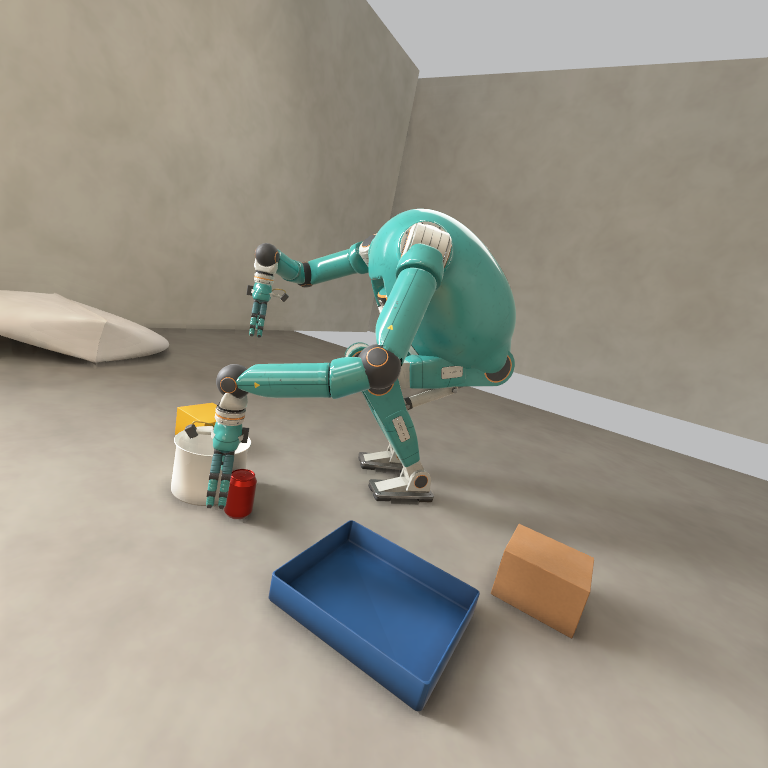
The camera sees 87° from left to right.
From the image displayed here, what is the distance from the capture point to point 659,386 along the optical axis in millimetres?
3902

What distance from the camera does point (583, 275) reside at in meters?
4.134

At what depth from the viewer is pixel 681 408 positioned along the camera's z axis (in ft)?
12.570

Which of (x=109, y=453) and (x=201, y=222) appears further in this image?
(x=201, y=222)

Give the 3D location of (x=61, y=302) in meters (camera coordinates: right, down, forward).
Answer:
(-1.610, -0.407, 2.021)

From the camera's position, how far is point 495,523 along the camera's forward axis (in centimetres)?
125.0

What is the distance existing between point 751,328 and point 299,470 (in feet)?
13.738

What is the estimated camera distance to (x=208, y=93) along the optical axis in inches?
107.93

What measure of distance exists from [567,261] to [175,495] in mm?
4281

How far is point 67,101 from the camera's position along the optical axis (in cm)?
214.6

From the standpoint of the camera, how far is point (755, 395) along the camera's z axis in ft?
11.662

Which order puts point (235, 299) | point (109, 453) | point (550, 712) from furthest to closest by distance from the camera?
point (235, 299)
point (109, 453)
point (550, 712)

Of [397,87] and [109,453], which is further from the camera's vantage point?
[397,87]

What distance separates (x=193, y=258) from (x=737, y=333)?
459.4 cm

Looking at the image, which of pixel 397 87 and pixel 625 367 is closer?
pixel 625 367

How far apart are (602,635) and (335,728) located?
0.623 m

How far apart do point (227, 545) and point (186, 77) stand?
3019 mm

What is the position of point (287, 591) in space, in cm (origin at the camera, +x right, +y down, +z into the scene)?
(-18.0, 38.6, 75.4)

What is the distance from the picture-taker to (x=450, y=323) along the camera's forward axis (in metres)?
1.079

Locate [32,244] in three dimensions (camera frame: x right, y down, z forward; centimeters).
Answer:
(-190.8, -75.7, 219.8)

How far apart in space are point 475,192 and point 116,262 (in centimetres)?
368.3

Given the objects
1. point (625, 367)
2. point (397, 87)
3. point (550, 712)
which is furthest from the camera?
point (397, 87)

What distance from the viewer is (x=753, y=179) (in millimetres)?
3424
